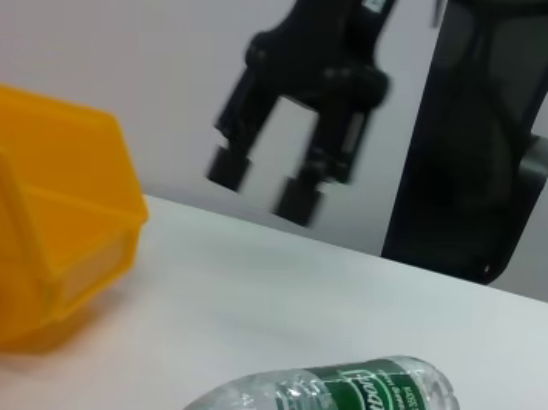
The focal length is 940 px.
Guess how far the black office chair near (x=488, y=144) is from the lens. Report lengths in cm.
About 225.9 centimeters
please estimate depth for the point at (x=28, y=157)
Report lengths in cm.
About 61.2 centimeters
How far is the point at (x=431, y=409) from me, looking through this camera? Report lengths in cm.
About 45.8 centimeters
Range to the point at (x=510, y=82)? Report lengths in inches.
About 88.6 inches
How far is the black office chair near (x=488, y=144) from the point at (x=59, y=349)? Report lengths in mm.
About 1846 millimeters
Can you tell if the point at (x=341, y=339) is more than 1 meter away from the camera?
No
